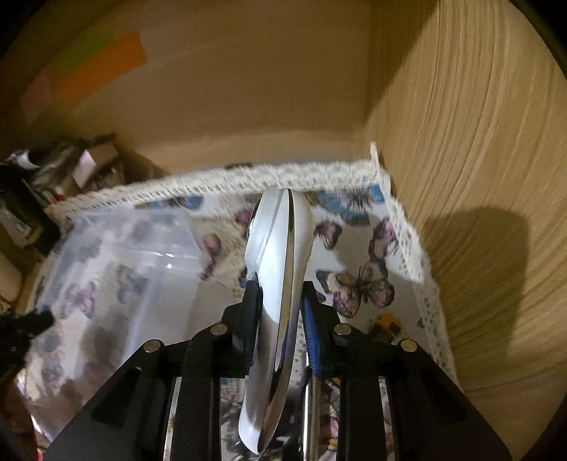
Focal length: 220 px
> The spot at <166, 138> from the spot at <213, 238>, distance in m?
0.210
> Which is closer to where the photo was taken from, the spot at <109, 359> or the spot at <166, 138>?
spot at <109, 359>
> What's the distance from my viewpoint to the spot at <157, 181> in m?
0.278
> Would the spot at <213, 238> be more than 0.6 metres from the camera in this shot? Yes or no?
No
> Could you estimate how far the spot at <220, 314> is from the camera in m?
0.191
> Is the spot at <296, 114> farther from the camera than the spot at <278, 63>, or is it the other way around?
spot at <296, 114>
